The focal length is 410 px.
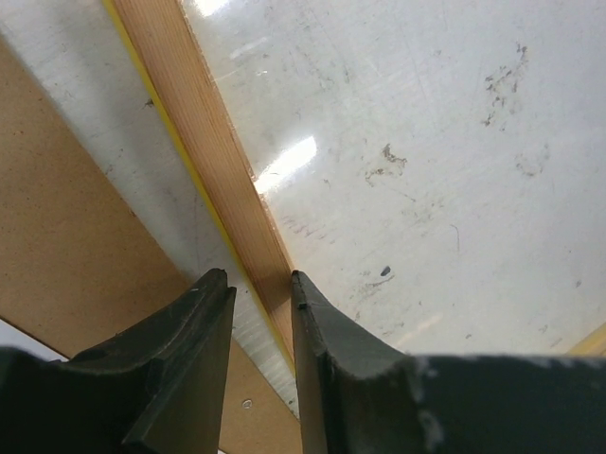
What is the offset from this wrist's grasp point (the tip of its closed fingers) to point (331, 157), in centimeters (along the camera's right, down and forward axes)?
(2.8, -4.6, 1.6)

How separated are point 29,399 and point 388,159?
16.1 centimetres

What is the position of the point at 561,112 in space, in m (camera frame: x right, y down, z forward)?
(0.131, -0.058, 0.217)

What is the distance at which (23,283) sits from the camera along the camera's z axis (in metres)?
0.124

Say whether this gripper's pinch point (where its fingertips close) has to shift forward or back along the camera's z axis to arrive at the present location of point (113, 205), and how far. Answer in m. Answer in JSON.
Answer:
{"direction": "back", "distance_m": 0.019}

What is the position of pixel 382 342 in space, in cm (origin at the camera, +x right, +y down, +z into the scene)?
(1.6, 2.3, 8.3)

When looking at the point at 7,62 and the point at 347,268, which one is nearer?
the point at 7,62

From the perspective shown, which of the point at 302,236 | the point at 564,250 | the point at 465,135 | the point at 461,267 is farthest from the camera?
the point at 564,250

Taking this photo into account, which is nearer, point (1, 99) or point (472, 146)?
point (1, 99)

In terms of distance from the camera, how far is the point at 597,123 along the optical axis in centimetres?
23.3

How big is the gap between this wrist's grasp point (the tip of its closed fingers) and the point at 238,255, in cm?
1.2

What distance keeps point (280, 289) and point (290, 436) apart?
9.1 centimetres

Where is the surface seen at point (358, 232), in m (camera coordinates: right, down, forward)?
(0.024, 0.002, 0.183)

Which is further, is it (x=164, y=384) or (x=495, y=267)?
(x=495, y=267)

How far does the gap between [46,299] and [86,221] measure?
0.030 m

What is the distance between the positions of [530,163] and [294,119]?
0.138 metres

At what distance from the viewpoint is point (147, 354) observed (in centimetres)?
7.2

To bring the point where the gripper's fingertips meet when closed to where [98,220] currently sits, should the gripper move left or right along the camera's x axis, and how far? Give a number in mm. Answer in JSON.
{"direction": "left", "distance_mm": 50}

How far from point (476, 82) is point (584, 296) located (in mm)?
190

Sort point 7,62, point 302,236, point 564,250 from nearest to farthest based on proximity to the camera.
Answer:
point 7,62, point 302,236, point 564,250

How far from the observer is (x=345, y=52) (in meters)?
0.153

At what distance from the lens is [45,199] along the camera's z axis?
0.120 meters

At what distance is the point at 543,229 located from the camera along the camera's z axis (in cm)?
24.3

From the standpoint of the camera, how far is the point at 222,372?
124 mm

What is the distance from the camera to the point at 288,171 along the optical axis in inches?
6.20

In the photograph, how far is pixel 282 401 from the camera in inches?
7.66

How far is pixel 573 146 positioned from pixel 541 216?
40mm
